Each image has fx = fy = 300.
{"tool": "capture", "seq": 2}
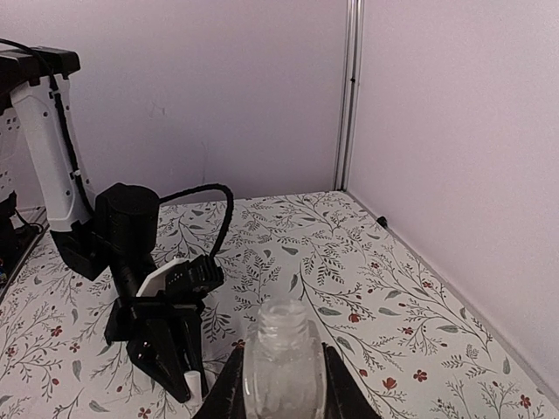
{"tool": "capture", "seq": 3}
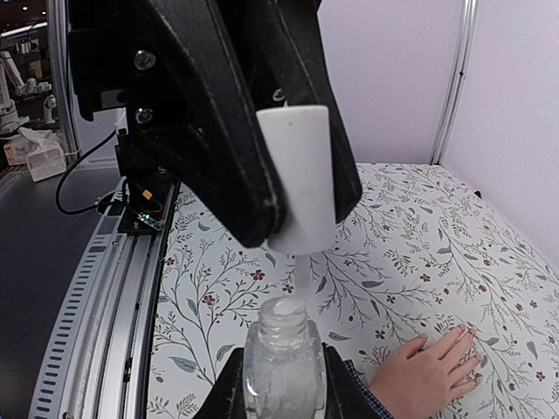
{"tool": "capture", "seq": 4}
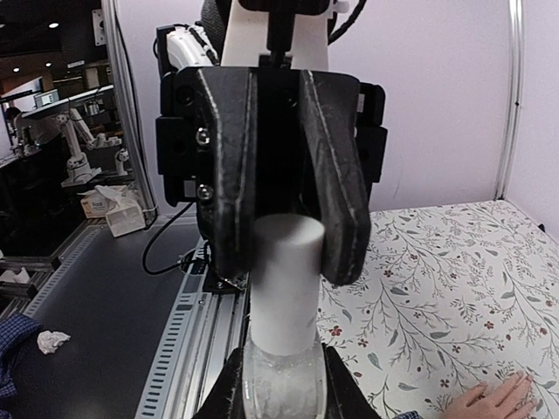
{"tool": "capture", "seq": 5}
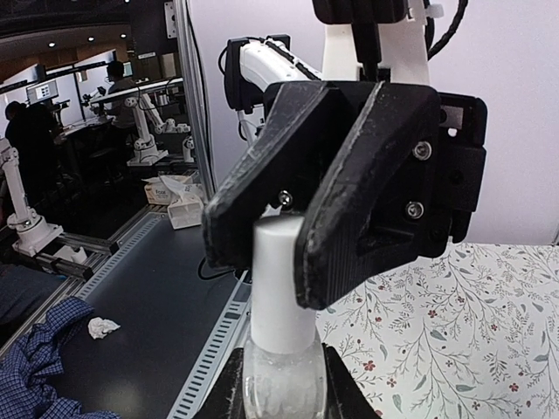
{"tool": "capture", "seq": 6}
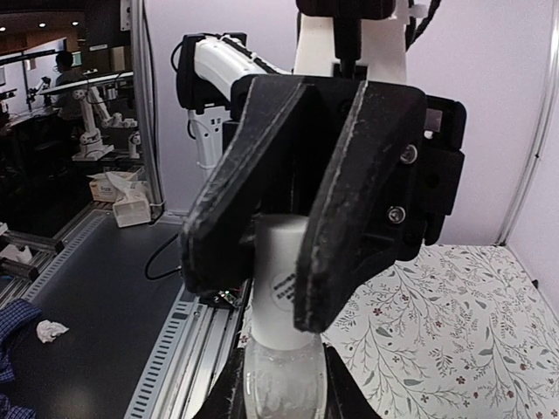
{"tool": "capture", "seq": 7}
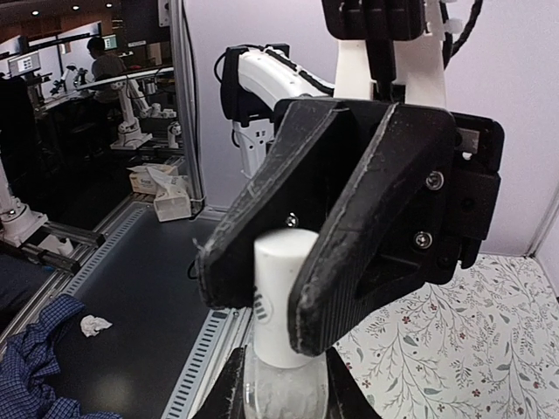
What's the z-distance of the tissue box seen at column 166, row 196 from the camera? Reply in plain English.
The z-distance from the camera to the tissue box seen at column 166, row 196 is 0.769 m.
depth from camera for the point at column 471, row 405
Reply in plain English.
Relative to the camera, the point at column 471, row 405 sits at a depth of 0.356 m.
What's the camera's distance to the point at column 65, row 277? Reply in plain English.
The estimated depth of the point at column 65, row 277 from the camera is 0.595 m.
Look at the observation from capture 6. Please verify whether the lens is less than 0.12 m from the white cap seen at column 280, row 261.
Yes
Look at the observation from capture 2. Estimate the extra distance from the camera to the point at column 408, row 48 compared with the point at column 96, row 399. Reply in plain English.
The extra depth of the point at column 408, row 48 over the point at column 96, row 399 is 0.252 m.
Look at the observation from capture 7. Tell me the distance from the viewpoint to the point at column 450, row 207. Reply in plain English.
The distance from the camera to the point at column 450, row 207 is 0.104 m.
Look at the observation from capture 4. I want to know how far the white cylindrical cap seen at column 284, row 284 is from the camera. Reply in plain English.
The distance from the camera to the white cylindrical cap seen at column 284, row 284 comes out to 0.060 m.
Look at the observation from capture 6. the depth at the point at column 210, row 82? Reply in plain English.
In camera coordinates, the point at column 210, row 82 has a depth of 0.398 m.
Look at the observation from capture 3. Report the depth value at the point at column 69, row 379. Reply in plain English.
The distance from the camera to the point at column 69, row 379 comes out to 0.228 m.
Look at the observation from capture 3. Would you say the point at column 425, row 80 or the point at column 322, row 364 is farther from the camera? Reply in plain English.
Between the point at column 425, row 80 and the point at column 322, row 364, the greater distance from the camera belongs to the point at column 425, row 80.
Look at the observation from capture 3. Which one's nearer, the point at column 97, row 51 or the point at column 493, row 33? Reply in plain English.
Of the point at column 493, row 33 and the point at column 97, row 51, the one nearer the lens is the point at column 97, row 51.
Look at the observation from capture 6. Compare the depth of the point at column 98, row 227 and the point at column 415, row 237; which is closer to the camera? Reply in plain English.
Depth-wise, of the point at column 98, row 227 and the point at column 415, row 237, the nearer is the point at column 415, row 237.
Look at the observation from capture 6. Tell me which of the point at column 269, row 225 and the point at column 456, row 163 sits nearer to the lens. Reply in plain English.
Out of the point at column 269, row 225 and the point at column 456, row 163, closest to the camera is the point at column 269, row 225.
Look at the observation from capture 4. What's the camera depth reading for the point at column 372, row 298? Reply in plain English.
From where the picture was taken, the point at column 372, row 298 is about 0.459 m away.
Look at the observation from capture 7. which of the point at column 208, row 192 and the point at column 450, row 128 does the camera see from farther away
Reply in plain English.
Comparing how far the point at column 208, row 192 and the point at column 450, row 128 are from the camera, the farther is the point at column 208, row 192.
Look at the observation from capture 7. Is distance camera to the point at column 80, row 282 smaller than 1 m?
Yes
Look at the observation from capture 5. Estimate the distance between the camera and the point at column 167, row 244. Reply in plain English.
Along the camera's viewing axis, the point at column 167, row 244 is 0.729 m out.
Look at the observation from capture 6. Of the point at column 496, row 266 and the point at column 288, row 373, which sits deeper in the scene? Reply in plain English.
Checking the point at column 496, row 266 against the point at column 288, row 373, the farther from the camera turns out to be the point at column 496, row 266.
